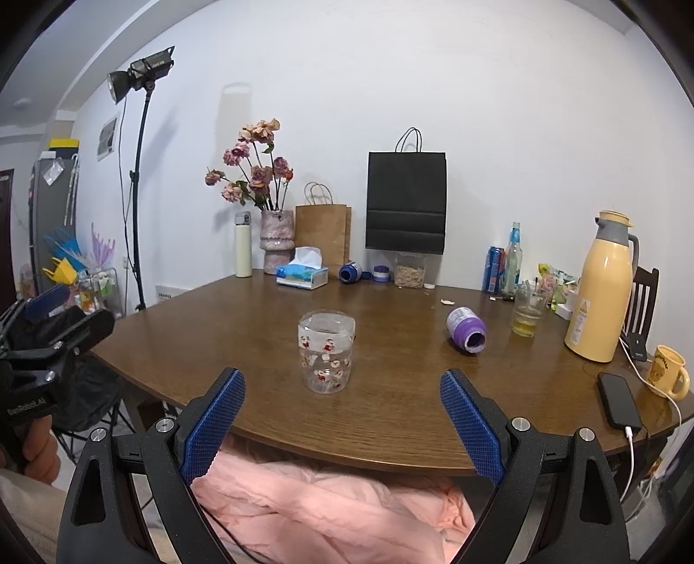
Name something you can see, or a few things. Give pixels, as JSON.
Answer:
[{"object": "yellow thermos", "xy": [601, 300]}]

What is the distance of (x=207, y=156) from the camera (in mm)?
1015

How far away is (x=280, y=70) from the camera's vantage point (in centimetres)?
82.6

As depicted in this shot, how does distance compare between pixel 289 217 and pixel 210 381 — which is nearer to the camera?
pixel 210 381

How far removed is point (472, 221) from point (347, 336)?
2.478 ft

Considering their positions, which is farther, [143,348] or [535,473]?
[143,348]

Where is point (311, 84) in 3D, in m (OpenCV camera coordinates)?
(-0.128, -0.838, 0.822)

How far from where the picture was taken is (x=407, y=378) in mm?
361

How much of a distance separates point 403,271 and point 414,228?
5.89 inches

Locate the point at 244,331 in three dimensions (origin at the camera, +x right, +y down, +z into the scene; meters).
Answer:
(-0.191, 0.072, 0.488)

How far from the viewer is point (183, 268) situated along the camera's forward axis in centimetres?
121.5

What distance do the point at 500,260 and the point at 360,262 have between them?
509 mm

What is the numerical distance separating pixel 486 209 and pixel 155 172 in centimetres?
164.3

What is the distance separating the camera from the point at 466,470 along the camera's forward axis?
196 millimetres

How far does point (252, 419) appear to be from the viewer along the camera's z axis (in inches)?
10.39

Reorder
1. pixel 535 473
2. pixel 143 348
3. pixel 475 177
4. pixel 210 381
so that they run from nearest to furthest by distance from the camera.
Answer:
1. pixel 535 473
2. pixel 210 381
3. pixel 143 348
4. pixel 475 177

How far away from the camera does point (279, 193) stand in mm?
963

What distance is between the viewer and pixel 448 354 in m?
0.429
